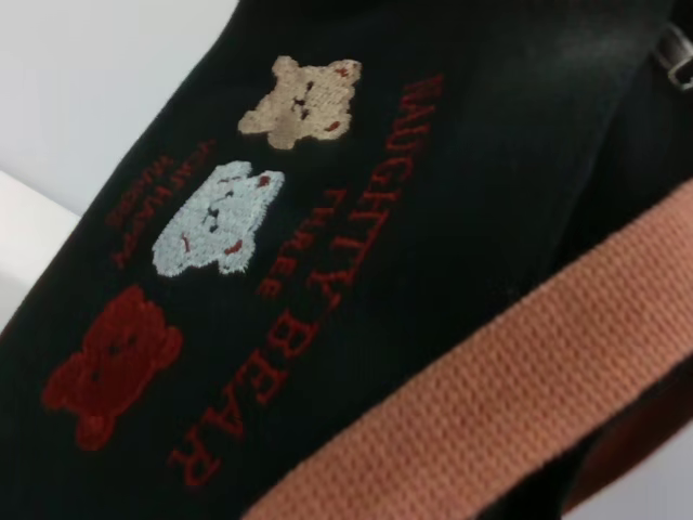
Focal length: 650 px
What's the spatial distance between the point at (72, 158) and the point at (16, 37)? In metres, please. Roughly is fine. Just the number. 0.14
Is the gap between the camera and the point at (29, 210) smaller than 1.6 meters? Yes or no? Yes.
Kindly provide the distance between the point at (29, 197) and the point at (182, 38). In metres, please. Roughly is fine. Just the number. 0.25
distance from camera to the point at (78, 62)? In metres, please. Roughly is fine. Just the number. 0.72
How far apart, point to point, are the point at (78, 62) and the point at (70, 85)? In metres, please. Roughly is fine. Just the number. 0.03
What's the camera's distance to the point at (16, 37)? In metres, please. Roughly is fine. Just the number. 0.67
